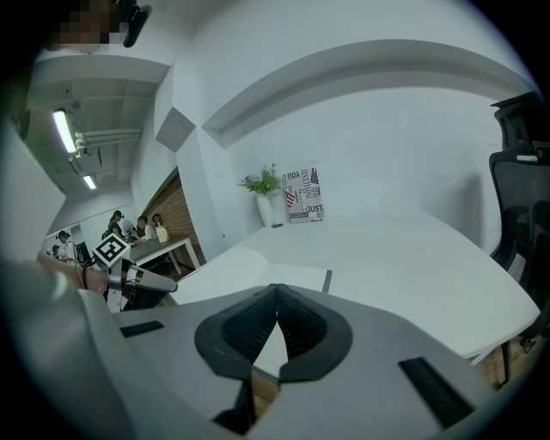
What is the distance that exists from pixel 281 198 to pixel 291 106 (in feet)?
1.643

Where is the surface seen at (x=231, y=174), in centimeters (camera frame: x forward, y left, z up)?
(85.6, 31.1, 32.1)

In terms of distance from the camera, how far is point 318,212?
23.59 inches

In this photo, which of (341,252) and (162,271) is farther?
(162,271)

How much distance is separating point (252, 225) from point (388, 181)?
818 millimetres

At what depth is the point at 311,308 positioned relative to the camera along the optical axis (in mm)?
70

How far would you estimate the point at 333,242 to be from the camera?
372mm

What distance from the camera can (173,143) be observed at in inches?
30.67

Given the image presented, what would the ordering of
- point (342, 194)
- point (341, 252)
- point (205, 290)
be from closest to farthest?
point (205, 290)
point (341, 252)
point (342, 194)

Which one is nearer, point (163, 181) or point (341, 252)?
point (341, 252)

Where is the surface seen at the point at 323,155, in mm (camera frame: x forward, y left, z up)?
(557, -224, 302)

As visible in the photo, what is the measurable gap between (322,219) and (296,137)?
0.435m

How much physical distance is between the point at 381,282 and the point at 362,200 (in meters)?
0.454

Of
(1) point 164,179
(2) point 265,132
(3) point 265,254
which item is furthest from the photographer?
(1) point 164,179

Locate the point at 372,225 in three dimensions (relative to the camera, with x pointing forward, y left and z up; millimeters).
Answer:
(406, -348, -21)

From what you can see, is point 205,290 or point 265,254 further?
point 265,254

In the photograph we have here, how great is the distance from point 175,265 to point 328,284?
8.641 feet

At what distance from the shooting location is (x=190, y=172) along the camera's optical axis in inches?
31.58

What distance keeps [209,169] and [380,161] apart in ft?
3.026

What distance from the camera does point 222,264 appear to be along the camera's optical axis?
1.297ft

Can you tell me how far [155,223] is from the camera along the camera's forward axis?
6.892ft

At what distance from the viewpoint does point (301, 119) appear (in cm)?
54.7

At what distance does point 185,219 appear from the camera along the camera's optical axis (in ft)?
4.910
